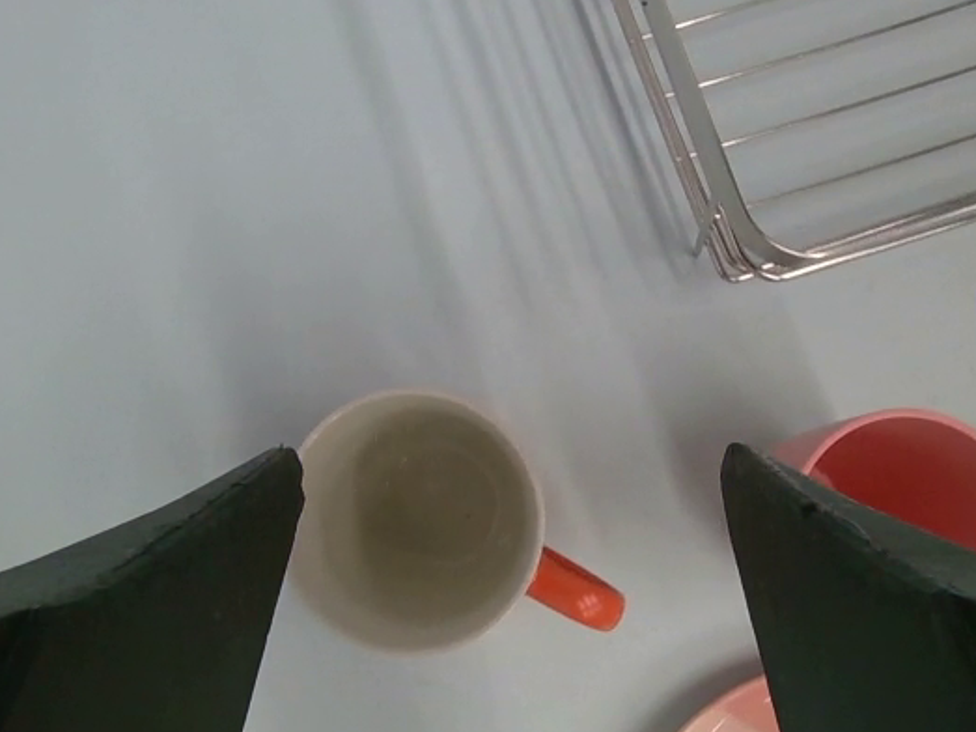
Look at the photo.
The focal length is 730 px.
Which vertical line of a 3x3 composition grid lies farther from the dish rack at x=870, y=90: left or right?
Left
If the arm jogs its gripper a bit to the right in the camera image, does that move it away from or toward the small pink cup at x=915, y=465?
Toward
